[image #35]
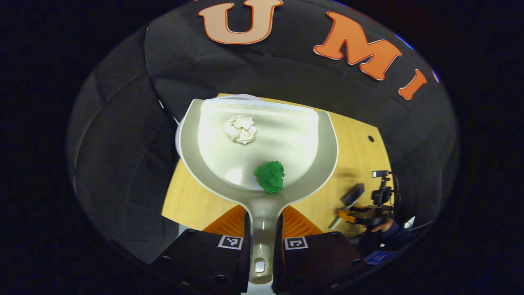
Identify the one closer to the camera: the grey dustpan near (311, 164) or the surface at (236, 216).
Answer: the surface at (236, 216)
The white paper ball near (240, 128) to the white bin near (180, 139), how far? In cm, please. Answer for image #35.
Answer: 8cm
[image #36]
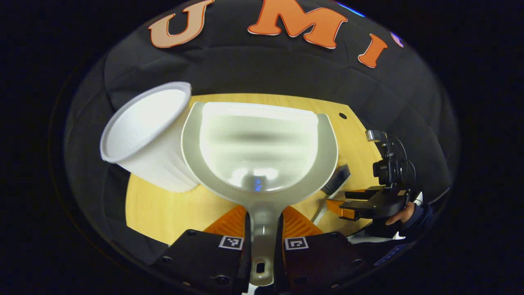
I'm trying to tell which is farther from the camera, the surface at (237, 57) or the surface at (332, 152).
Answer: the surface at (237, 57)
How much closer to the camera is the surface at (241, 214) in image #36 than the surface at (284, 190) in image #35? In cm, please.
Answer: 4cm
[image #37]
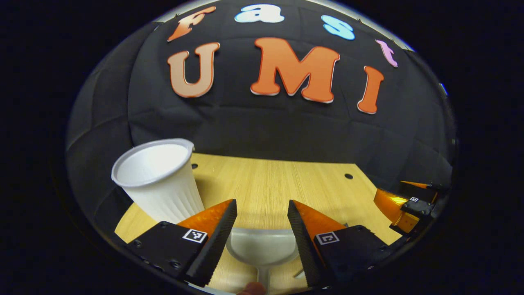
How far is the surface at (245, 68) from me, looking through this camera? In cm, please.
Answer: 37cm
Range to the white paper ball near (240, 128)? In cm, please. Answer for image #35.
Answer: 16cm
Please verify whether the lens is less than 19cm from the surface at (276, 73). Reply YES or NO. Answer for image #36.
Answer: NO
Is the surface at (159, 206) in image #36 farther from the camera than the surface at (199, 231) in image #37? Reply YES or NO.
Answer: YES
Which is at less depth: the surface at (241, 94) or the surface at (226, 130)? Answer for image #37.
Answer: the surface at (241, 94)
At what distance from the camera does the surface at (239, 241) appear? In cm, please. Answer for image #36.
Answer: 6cm
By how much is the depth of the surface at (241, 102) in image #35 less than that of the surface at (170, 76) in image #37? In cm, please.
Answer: 18cm
